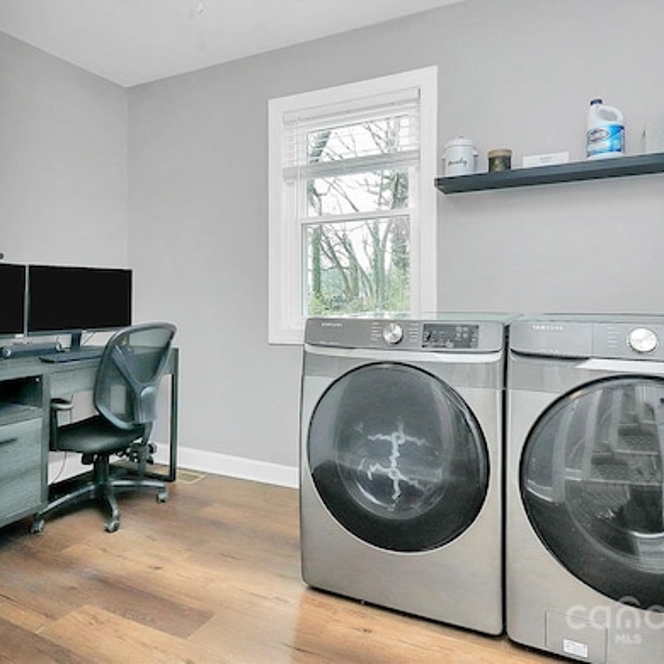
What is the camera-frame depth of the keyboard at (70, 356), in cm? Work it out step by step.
Opposite edges: (40, 359), (102, 351)
True size across the view ≈ 31.9 cm
Size in pixels = √((102 − 40)² + (359 − 351)²) = 63 px
Focal length ≈ 510 px
Depth = focal length × true size / size in pixels = 510 × 31.9 / 63 = 258.2 cm
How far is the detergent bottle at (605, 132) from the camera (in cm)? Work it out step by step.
Opposite edges: (600, 98), (600, 157)
True size across the view ≈ 24.7 cm
Size in pixels = 157 − 98 = 59 px
Depth = focal length × true size / size in pixels = 510 × 24.7 / 59 = 213.5 cm
